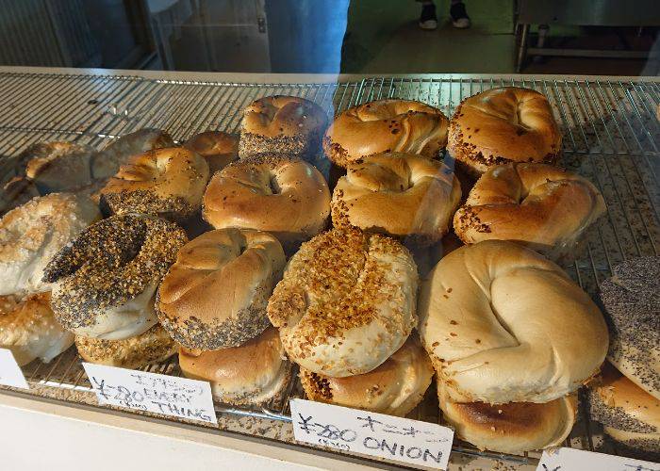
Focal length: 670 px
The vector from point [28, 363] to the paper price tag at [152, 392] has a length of 11.0 centimetres.
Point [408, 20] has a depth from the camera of 49.5 centimetres.
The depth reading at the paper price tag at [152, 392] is 44.0 centimetres.
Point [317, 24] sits 49.7 centimetres from the camera.
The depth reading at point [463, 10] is 48.5 centimetres.
